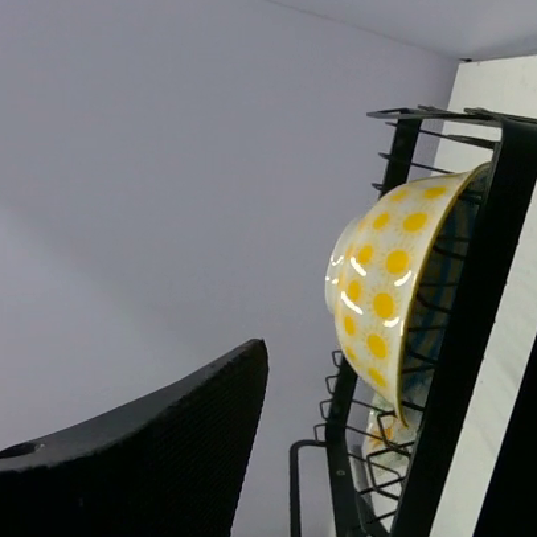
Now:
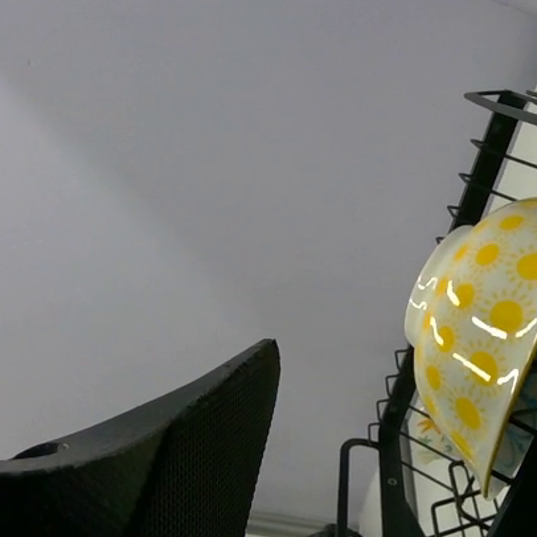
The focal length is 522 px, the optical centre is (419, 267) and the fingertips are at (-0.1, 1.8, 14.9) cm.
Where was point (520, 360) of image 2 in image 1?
[408, 291]
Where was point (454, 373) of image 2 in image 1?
[363, 315]
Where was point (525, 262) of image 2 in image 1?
[409, 220]
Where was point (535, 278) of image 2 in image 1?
[415, 229]
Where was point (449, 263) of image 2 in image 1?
[354, 236]
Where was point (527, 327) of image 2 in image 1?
[411, 266]
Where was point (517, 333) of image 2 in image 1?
[406, 273]
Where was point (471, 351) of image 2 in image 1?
[374, 294]
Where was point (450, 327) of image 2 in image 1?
[357, 280]
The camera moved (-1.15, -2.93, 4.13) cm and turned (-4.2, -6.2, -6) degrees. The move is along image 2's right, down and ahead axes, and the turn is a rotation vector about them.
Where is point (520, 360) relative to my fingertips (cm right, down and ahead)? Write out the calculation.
Match in image 1: (408, 291)
Lens distortion: small
Corrected for the turn = (408, 291) rotated by (4.2, 6.2, 6) degrees = (464, 254)
Parallax in y = 254 - 360 = -106 px
Pixels from centre = 254 - 267 = -13 px
Depth = (focal length * move down - pixels from centre * move ahead) / parallax = (522 * (-2.93) - (-13) * 4.13) / (-106) = (-1529.46 - (-53.69)) / (-106) = -1475.77 / (-106) = 13.9 cm
Right of the camera = (x - centre x) * depth / focal length = (520 - 419) * 13.9 / 522 = 2.7 cm
Down from the camera = (y - centre y) * depth / focal length = (360 - 267) * 13.9 / 522 = 2.5 cm
From the fingertips = (right, down, depth) - fingertips = (2.7, 2.5, 13.9) - (-0.1, 1.8, 14.9) = (2.8, 0.7, -1.0) cm
Between the fingers? maybe
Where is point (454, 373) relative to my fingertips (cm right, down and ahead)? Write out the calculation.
Match in image 1: (363, 315)
Lens distortion: small
Corrected for the turn = (363, 315) rotated by (4.2, 6.2, 6) degrees = (417, 273)
Parallax in y = 273 - 373 = -100 px
Pixels from centre = 273 - 267 = 6 px
Depth = (focal length * move down - pixels from centre * move ahead) / parallax = (522 * (-2.93) - 6 * 4.13) / (-100) = (-1529.46 - 24.78) / (-100) = -1554.24 / (-100) = 15.5 cm
Right of the camera = (x - centre x) * depth / focal length = (454 - 419) * 15.5 / 522 = 1.0 cm
Down from the camera = (y - centre y) * depth / focal length = (373 - 267) * 15.5 / 522 = 3.1 cm
From the fingertips = (right, down, depth) - fingertips = (1.0, 3.1, 15.5) - (-0.1, 1.8, 14.9) = (1.1, 1.3, 0.6) cm
Between the fingers? maybe
